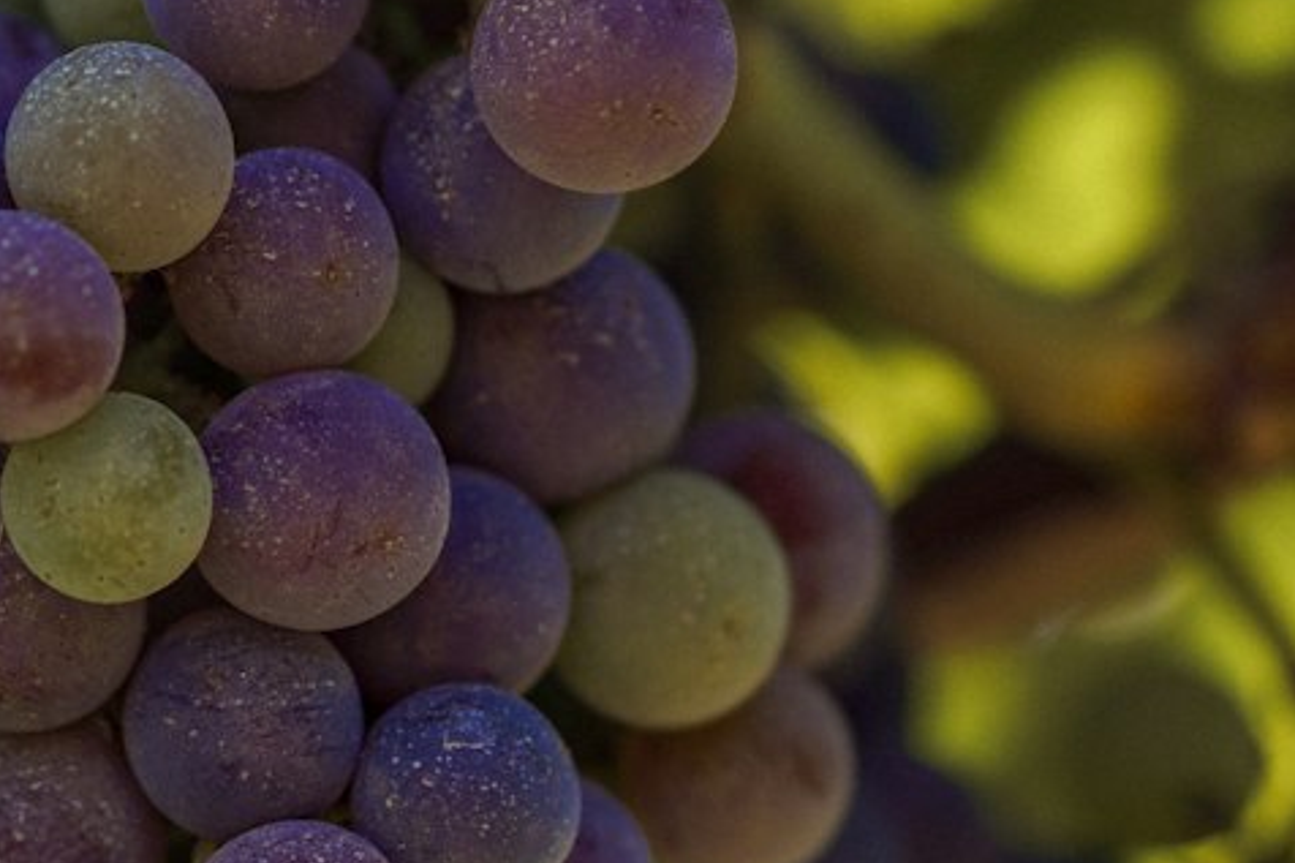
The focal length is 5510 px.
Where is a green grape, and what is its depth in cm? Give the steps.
Location: (670, 600)
Opposite edges: (659, 725), (681, 464)
Apparent size = √((681 − 659)² + (725 − 464)²) = 262 px
Actual size ≈ 1.2 cm
Distance from the camera = focal length × actual size / apparent size = 5510 × 1.2 / 262 = 25.2 cm
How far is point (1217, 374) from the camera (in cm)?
31.5
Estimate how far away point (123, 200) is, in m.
0.238
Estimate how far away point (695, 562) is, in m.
0.257
